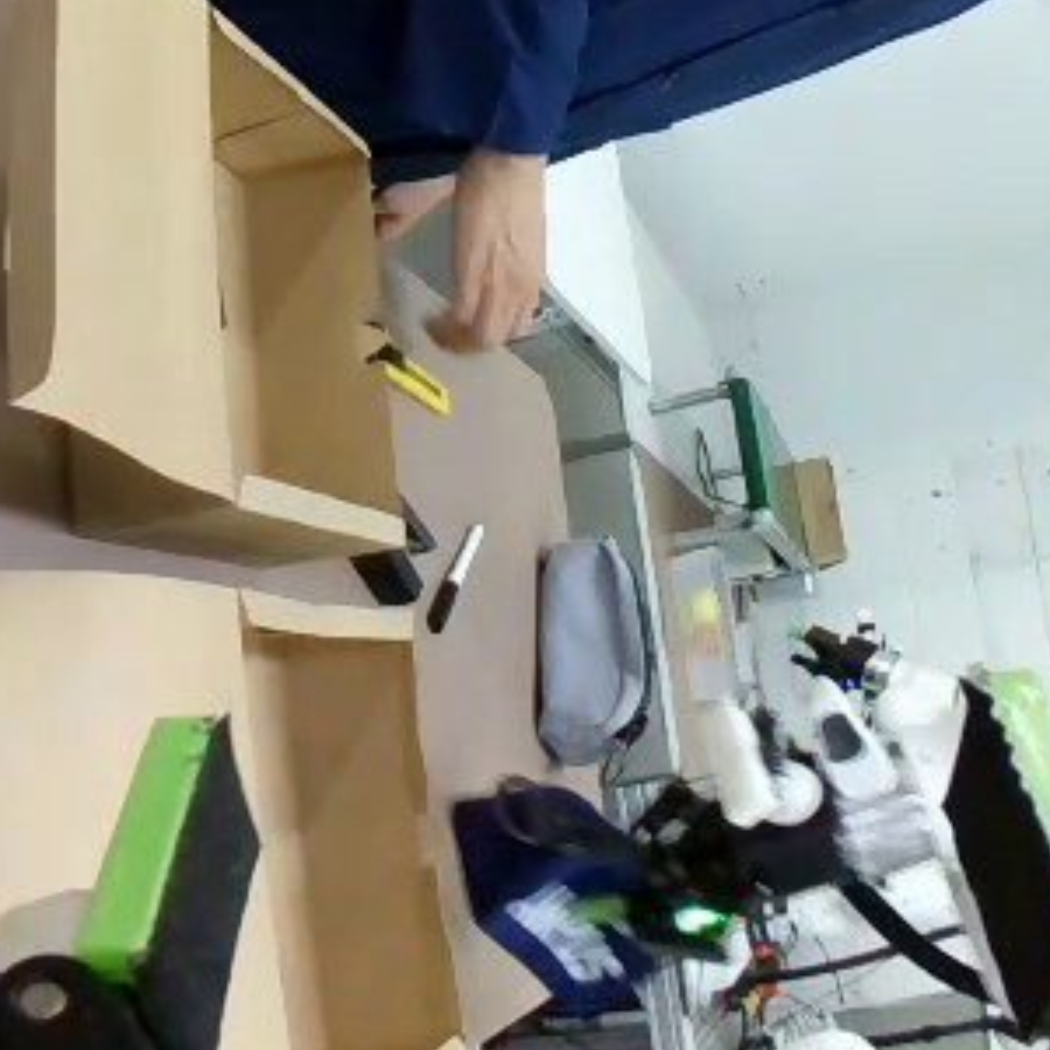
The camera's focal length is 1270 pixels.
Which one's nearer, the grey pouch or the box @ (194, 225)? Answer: The box.
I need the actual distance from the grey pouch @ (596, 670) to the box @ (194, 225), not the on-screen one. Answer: 28.5 inches.
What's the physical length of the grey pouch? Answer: 8.2 inches.
